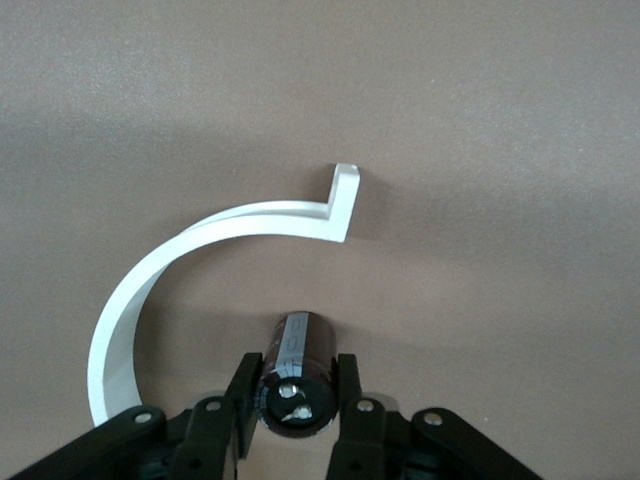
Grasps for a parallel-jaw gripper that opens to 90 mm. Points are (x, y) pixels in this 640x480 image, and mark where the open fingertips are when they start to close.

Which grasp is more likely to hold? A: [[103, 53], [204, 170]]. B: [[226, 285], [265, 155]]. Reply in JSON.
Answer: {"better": "B", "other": "misses"}

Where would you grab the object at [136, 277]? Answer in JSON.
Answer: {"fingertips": [[153, 217], [208, 273]]}

